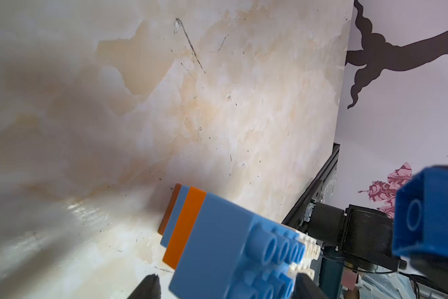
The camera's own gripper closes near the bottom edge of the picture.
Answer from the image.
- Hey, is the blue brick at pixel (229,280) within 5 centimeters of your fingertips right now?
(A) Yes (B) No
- (A) Yes
